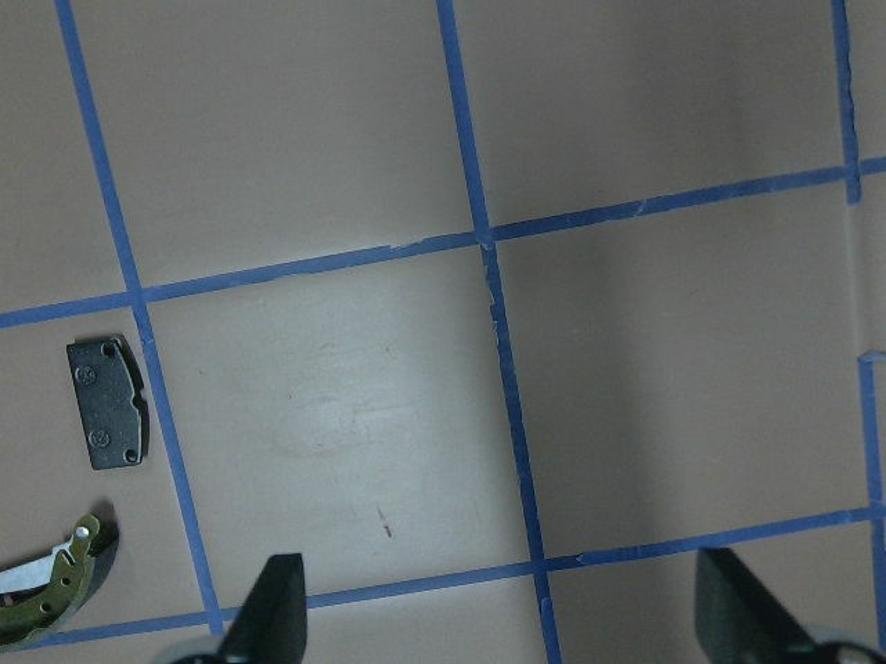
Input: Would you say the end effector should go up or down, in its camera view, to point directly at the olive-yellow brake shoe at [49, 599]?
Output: down
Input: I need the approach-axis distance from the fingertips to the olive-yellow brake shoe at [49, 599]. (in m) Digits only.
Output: 0.273
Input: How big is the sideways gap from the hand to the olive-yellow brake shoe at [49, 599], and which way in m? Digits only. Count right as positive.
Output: -0.296
